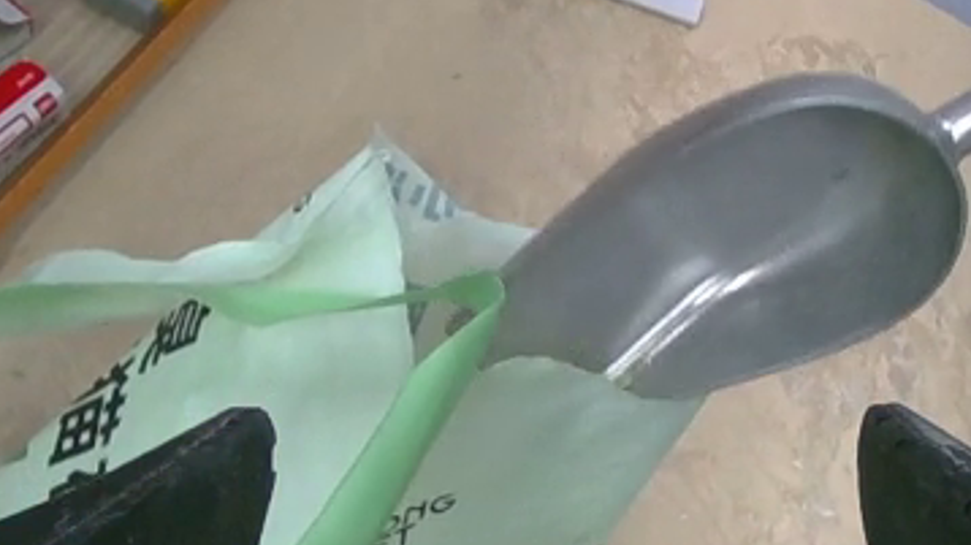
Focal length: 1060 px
Consider the bag at (448, 500). Is the smooth metal scoop at (779, 223) to its right or its left in the image? Answer: Right.
After the gripper moves 11 cm in its pointing direction, are the fingertips beyond the point level with the bag at (448, 500)? Answer: Yes.
Picture-wise, does getting the smooth metal scoop at (779, 223) to the bag at (448, 500) require moving it down or up? Answer: Down.
In the direction the gripper is pointing, would moving 4.7 cm leave the fingertips short of the smooth metal scoop at (779, 223)? Answer: Yes.
